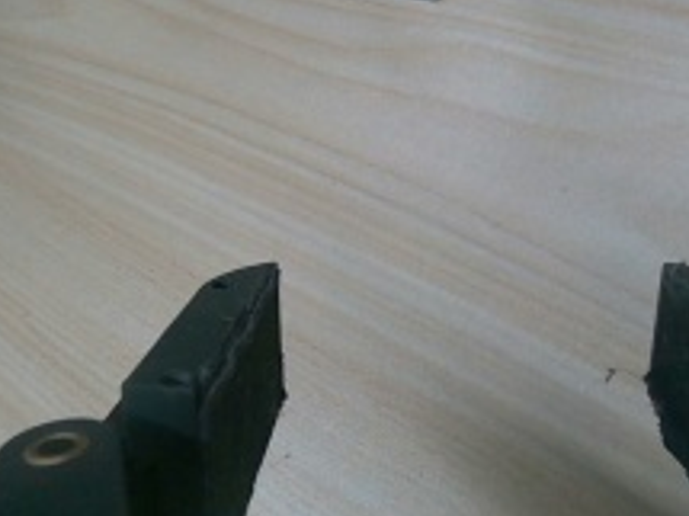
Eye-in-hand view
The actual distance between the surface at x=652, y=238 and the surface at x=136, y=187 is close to 13.5 centimeters.
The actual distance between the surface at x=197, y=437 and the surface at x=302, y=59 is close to 14.0 centimeters.
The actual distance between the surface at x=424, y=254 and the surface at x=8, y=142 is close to 14.7 centimeters.
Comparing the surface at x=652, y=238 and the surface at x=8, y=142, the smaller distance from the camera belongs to the surface at x=652, y=238.
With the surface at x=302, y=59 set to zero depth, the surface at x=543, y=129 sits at -3.8 centimeters.
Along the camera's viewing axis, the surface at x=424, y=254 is 15.4 centimeters out.
